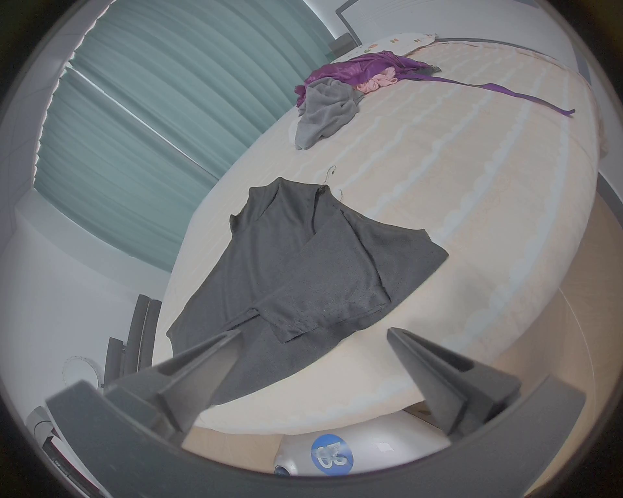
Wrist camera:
Estimate the camera's range to the spot at pixel (x=423, y=200). Report lengths in m.
0.157
From this vantage point, how far off is the spot at pixel (x=302, y=263)? Report lengths in m.
0.193
Which has more distance from the camera: the spot at pixel (x=206, y=230) or the spot at pixel (x=225, y=155)?
spot at pixel (x=225, y=155)
i need the depth for the spot at pixel (x=190, y=185)
Report lengths in m.
1.403
please estimate depth for the spot at pixel (x=413, y=237)
Report lengths in m.
0.132
What's the camera's distance to the spot at pixel (x=408, y=196)? Report lengths in m.
0.171
